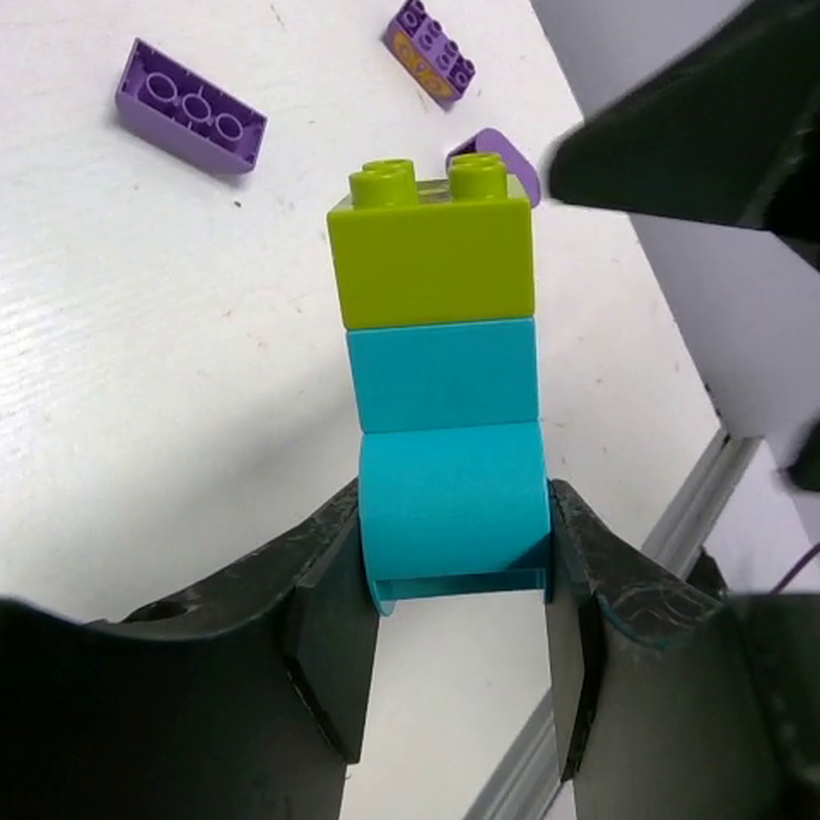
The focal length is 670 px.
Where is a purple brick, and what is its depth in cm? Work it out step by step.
Pixel: (169, 106)
Edge pixels: (167, 148), (207, 83)
Size in pixels = sqrt((207 - 167)^2 + (148 - 83)^2) = 76 px
Actual size ≈ 3.7 cm
Depth = focal length * actual size / size in pixels = 670 * 3.7 / 76 = 32.6 cm
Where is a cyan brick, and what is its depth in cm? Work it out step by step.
Pixel: (424, 376)
Edge pixels: (354, 382), (534, 369)
Size in pixels = sqrt((534 - 354)^2 + (382 - 369)^2) = 180 px
Actual size ≈ 3.1 cm
Depth = focal length * actual size / size in pixels = 670 * 3.1 / 180 = 11.5 cm
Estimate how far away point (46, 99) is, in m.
0.283
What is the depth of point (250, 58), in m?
0.357
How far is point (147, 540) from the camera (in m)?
0.283
